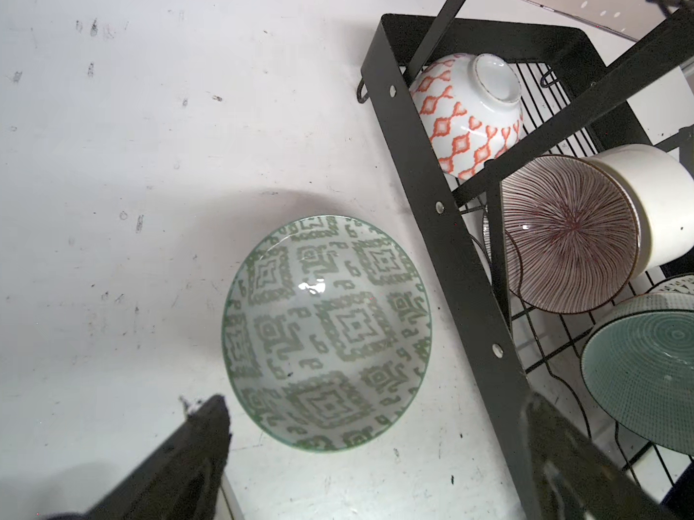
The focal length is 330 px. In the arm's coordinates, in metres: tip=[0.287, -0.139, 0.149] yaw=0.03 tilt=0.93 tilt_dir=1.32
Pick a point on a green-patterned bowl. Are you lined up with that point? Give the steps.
Green-patterned bowl: at (328, 335)
Spot straight below the gripper: (300, 393)
Error right in the picture ~ 0.018 m
Error up in the picture ~ 0.032 m
Picture right, in the arm's axes = (cos(yaw), sin(yaw)) = (cos(0.03), sin(0.03)) = (1.000, 0.030)
Picture up, in the arm's axes = (-sin(yaw), cos(yaw)) = (-0.030, 1.000)
Move = error right * picture right + error up * picture up = 0.018 * (1.000, 0.030) + 0.032 * (-0.030, 1.000) = (0.017, 0.033) m
Goal = tip + move = (0.287, -0.139) + (0.017, 0.033) = (0.304, -0.106) m
Distance to move = sqrt(0.017**2 + 0.033**2) = 0.037 m
Lined up (within 0.02 m)? 0.037 >= 0.02, so no
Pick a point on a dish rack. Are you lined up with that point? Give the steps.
Dish rack: at (444, 218)
Spot straight below the gripper: (300, 393)
Error right in the picture ~ 0.083 m
Error up in the picture ~ 0.102 m
Picture right, in the arm's axes = (cos(yaw), sin(yaw)) = (cos(0.03), sin(0.03)) = (1.000, 0.030)
Picture up, in the arm's axes = (-sin(yaw), cos(yaw)) = (-0.030, 1.000)
Move = error right * picture right + error up * picture up = 0.083 * (1.000, 0.030) + 0.102 * (-0.030, 1.000) = (0.080, 0.104) m
Goal = tip + move = (0.287, -0.139) + (0.080, 0.104) = (0.367, -0.035) m
Distance to move = sqrt(0.080**2 + 0.104**2) = 0.131 m
Lined up (within 0.02 m)? 0.131 >= 0.02, so no
